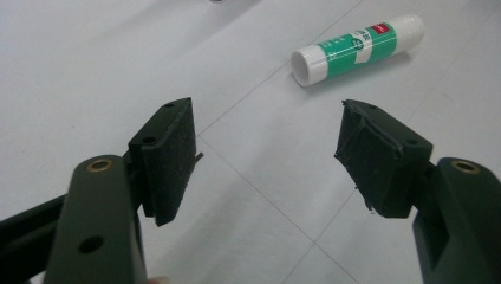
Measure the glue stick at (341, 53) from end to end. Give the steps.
Actual span ≈ 9.8 cm
Edges: (292, 71), (422, 24)
Span in pixels = √((422 − 292)² + (71 − 24)²) = 138 px
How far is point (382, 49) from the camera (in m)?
0.176
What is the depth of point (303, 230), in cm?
13.7
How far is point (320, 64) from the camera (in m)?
0.165
